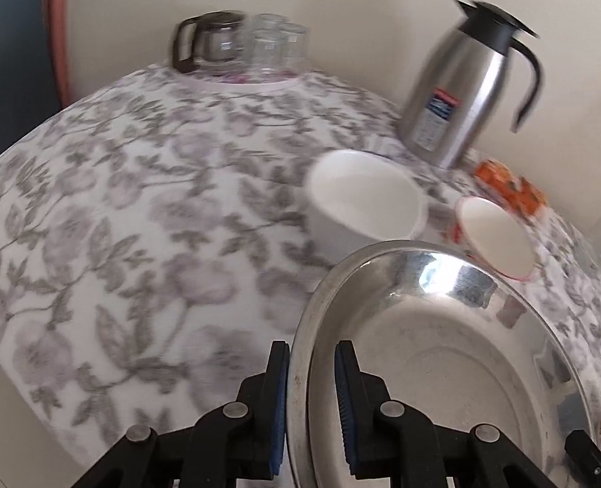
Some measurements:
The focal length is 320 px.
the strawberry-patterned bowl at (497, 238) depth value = 33.1 centimetres.
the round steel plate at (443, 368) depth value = 16.6 centimetres.
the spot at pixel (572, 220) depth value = 50.6 centimetres.
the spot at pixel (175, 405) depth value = 19.3 centimetres.
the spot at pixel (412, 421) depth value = 6.9 centimetres.
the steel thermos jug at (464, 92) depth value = 35.7 centimetres.
